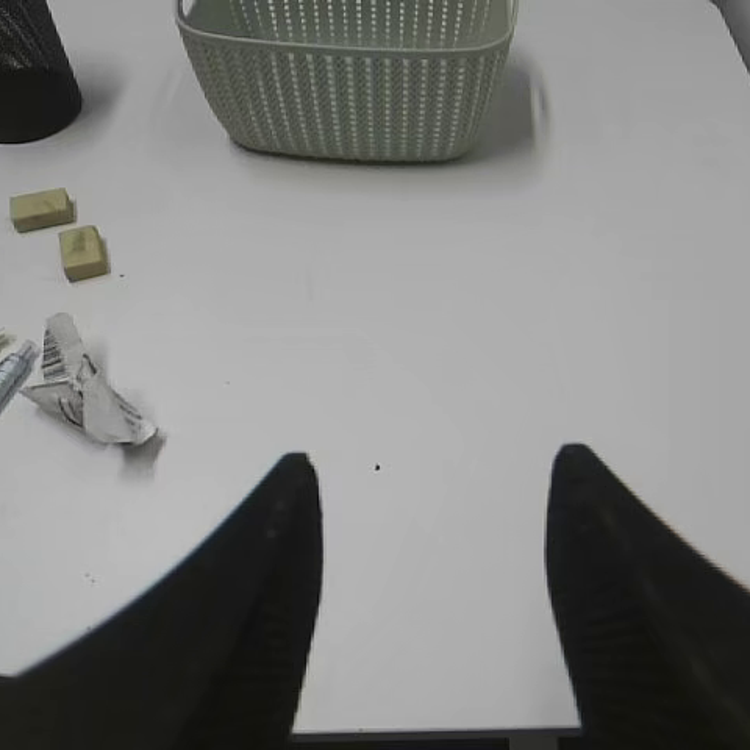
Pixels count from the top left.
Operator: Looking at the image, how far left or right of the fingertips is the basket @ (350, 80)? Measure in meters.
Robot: Left 0.044 meters.
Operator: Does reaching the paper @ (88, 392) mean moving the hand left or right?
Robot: Left.
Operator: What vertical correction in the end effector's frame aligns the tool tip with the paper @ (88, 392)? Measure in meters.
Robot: Down 0.104 meters.
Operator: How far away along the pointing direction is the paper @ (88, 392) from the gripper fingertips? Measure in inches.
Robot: 9.4 inches.
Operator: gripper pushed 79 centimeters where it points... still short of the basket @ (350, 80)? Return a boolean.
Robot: False
